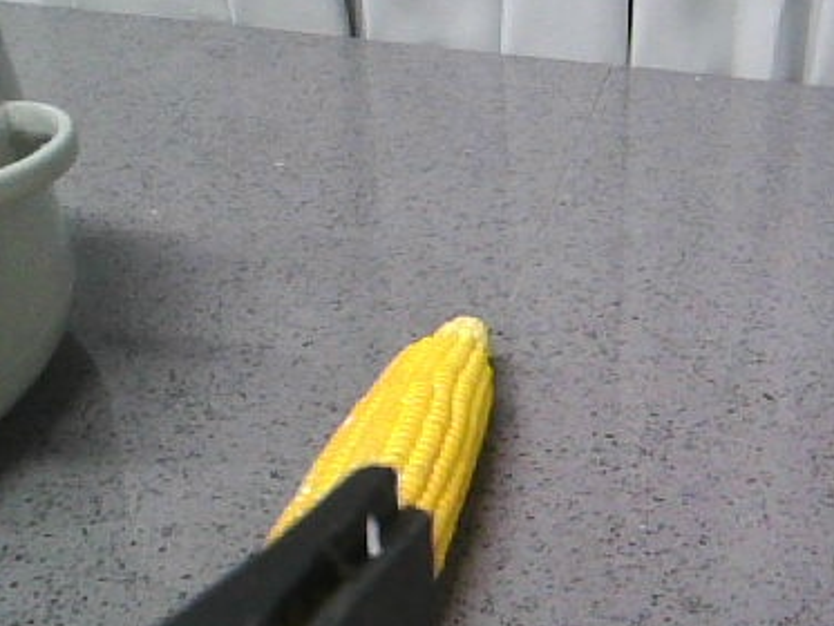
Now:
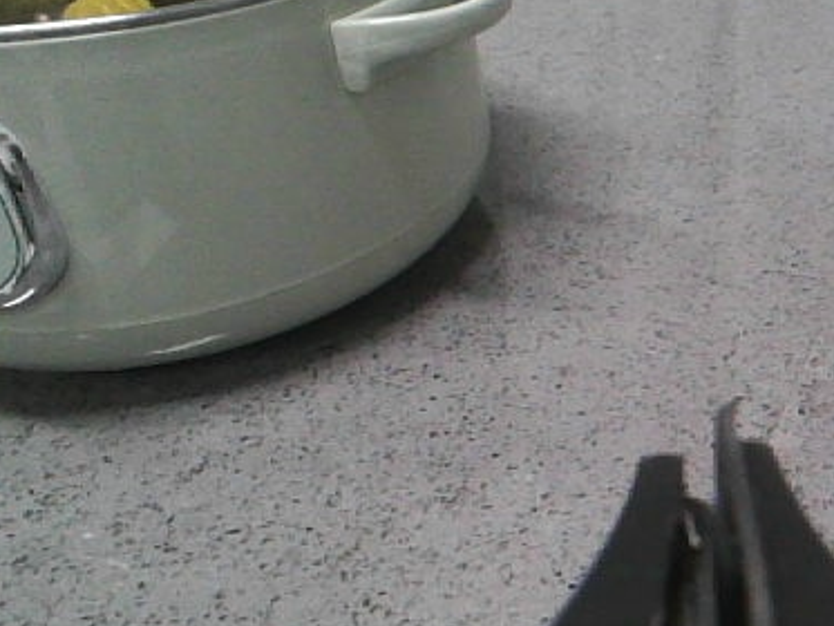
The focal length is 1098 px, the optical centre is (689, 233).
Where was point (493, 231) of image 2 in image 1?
[85, 380]
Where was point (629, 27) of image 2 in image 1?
[246, 132]
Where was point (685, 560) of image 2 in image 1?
on the gripper
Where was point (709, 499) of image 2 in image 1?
on the gripper
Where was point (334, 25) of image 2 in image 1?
out of view
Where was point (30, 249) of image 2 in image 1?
out of view
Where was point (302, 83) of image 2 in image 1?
out of view
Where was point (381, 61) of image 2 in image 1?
out of view
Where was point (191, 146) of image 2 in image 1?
out of view
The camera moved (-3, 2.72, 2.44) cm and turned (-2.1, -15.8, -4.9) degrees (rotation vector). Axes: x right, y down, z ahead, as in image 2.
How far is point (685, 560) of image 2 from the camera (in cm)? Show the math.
Same point in image 1: it moves with the camera, so can't triangulate
Estimated depth ~ 9.1 cm
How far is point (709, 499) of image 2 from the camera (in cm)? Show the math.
Same point in image 1: it moves with the camera, so can't triangulate
Estimated depth ~ 10.0 cm
